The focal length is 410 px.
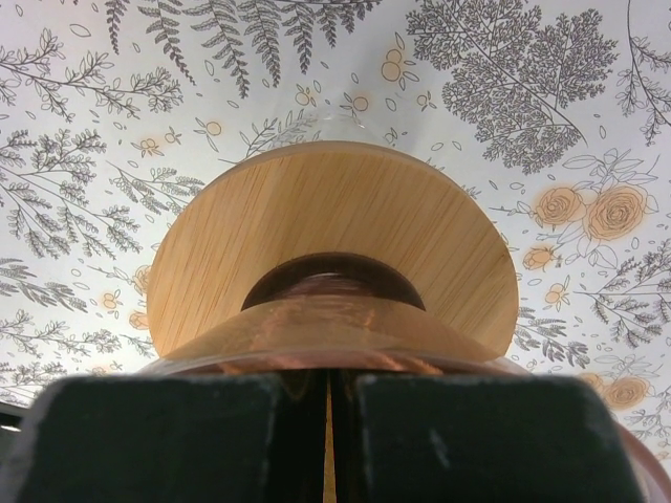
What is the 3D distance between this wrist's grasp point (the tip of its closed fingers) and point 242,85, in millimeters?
149

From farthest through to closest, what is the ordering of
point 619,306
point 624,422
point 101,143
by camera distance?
point 624,422 > point 619,306 > point 101,143

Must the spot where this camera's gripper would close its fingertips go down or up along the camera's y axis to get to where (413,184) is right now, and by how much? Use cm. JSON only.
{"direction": "up", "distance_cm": 3.7}

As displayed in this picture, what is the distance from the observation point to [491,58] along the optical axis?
0.746 ft

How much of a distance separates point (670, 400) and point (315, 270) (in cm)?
40.7

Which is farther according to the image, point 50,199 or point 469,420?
point 50,199

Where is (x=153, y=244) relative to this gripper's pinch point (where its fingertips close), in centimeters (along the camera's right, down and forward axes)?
(-12.2, -2.3, 13.2)

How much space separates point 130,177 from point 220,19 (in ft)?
0.364

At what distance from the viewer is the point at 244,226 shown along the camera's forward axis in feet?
0.383

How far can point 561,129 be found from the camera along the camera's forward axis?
0.246 meters

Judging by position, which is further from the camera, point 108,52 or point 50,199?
point 50,199

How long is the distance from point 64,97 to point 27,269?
0.432 feet

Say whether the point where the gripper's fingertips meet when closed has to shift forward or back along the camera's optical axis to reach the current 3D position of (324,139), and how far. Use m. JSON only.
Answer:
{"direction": "forward", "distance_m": 0.099}

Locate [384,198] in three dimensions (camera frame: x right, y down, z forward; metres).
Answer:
(0.014, -0.015, 0.116)

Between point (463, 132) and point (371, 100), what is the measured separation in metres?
0.060

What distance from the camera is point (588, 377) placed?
1.134 ft

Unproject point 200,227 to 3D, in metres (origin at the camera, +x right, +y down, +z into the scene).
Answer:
(-0.038, -0.007, 0.118)

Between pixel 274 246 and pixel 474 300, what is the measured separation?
6.6cm

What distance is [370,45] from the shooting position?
22.4 centimetres

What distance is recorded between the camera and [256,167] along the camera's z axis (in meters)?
0.110

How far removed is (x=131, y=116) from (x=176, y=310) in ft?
0.544

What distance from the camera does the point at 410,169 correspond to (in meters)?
0.115

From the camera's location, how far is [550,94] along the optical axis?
237mm

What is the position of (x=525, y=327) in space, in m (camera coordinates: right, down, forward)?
(0.150, 0.058, 0.319)

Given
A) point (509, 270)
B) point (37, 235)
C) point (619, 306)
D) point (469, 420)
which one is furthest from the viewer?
point (619, 306)

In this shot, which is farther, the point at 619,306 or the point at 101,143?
the point at 619,306

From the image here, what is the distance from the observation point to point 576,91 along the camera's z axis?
236 mm
